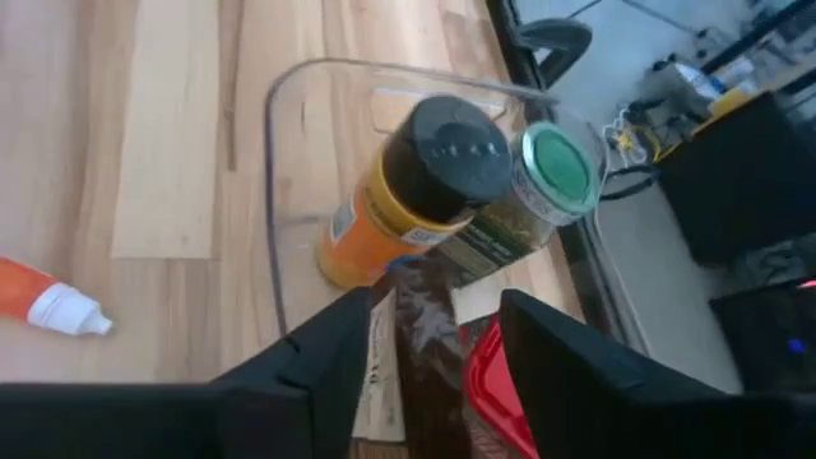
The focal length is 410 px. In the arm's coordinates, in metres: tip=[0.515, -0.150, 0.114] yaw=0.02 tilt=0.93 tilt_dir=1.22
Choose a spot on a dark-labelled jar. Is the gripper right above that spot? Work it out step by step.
Dark-labelled jar: at (413, 351)
Where the gripper would land: (407, 322)
Error right in the picture: about 0.003 m
Error up in the picture: about -0.008 m
Picture right, in the arm's axes = (cos(yaw), sin(yaw)) = (cos(0.02), sin(0.02)) = (1.000, 0.020)
Picture up, in the arm's axes = (-sin(yaw), cos(yaw)) = (-0.020, 1.000)
Move = error right * picture right + error up * picture up = 0.003 * (1.000, 0.020) + (-0.008) * (-0.020, 1.000) = (0.003, -0.008) m
New position = tip + move = (0.515, -0.150) + (0.003, -0.008) = (0.518, -0.158) m
Distance to move = sqrt(0.003^2 + (-0.008)^2) = 0.009 m
Lined up (within 0.02 m)? 0.009 < 0.02, so yes
